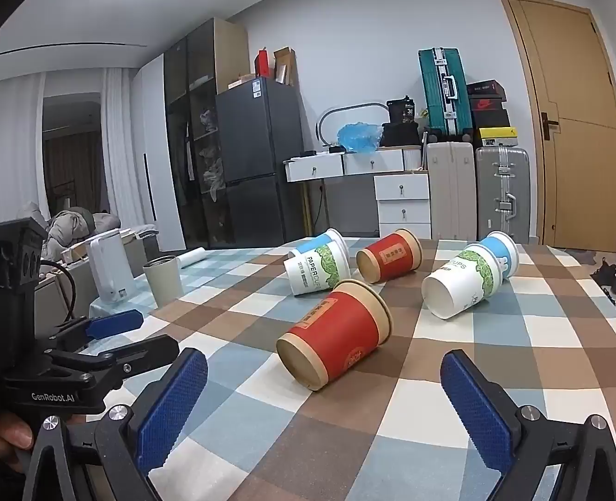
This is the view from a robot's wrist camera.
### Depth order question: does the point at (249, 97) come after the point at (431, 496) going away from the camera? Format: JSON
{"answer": true}

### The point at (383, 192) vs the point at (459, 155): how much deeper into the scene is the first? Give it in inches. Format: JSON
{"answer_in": 12.9}

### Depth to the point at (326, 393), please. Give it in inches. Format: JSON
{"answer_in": 8.9}

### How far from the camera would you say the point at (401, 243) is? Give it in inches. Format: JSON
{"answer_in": 17.3}

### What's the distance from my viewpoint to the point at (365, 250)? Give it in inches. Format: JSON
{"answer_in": 17.5}

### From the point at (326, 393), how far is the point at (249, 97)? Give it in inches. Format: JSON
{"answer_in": 98.3}

